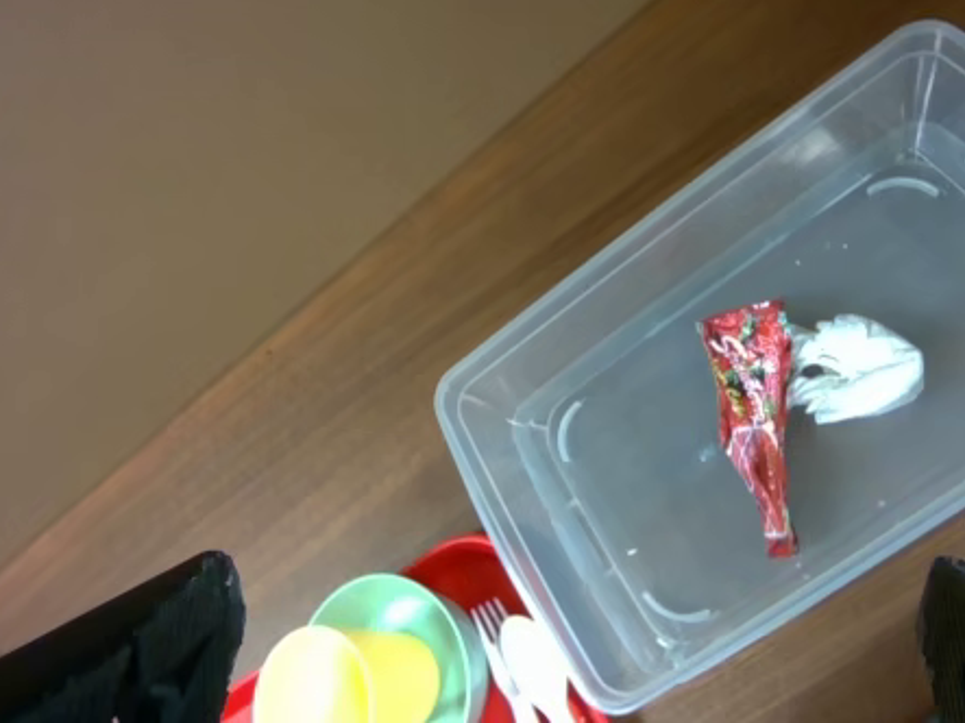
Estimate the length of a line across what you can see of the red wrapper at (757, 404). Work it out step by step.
Physical size: about 13.3 cm
Edges: (740, 308), (785, 557)
Size in the image = sqrt((785 - 740)^2 + (557 - 308)^2) = 253 px
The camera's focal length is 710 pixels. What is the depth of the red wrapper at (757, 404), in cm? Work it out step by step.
Distance from the camera = focal length * physical size / size in the image = 710 * 13.3 / 253 = 37.3 cm
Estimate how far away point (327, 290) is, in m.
0.554
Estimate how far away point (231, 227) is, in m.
0.469
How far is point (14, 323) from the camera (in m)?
0.435
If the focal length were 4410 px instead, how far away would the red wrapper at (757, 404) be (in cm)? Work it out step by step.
Distance from the camera = focal length * physical size / size in the image = 4410 * 13.3 / 253 = 231.8 cm
